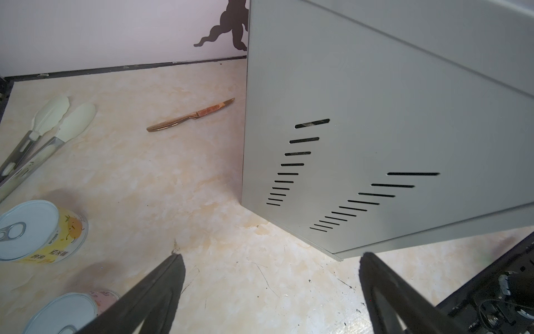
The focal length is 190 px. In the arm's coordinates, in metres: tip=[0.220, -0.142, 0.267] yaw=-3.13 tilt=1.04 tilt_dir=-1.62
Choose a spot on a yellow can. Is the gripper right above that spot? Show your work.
Yellow can: at (54, 226)
Going straight down, the gripper lands at: (250, 280)
Offset right in the picture ≈ -0.273 m
Offset up in the picture ≈ 0.058 m
Picture right, in the arm's axes = (cos(yaw), sin(yaw)) = (cos(-3.13), sin(-3.13)) = (-1.000, -0.012)
Picture up, in the arm's axes = (-sin(yaw), cos(yaw)) = (0.012, -1.000)
Move = offset right × picture right + offset up × picture up = -0.273 × (-1.000, -0.012) + 0.058 × (0.012, -1.000) = (0.274, -0.055) m
Target = tip + move = (0.220, -0.142) + (0.274, -0.055) = (0.494, -0.197) m
Length of the move = √(0.274² + (-0.055)²) = 0.279 m
Lined up (within 0.02 m)? 0.279 ≥ 0.02, so no
